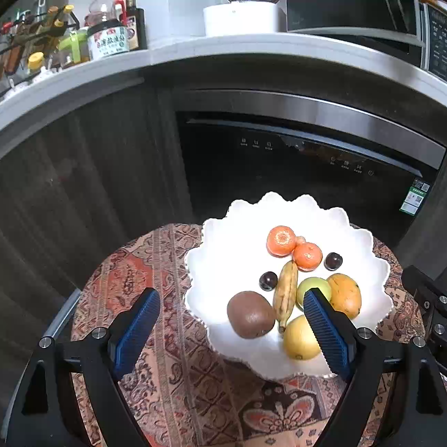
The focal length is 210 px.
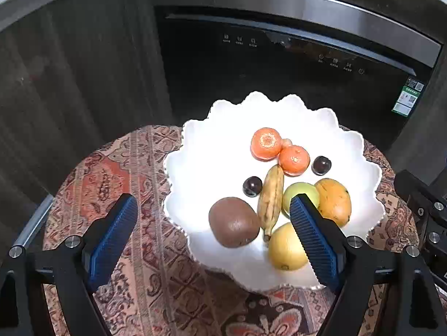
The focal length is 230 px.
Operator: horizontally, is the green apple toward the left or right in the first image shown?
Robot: right
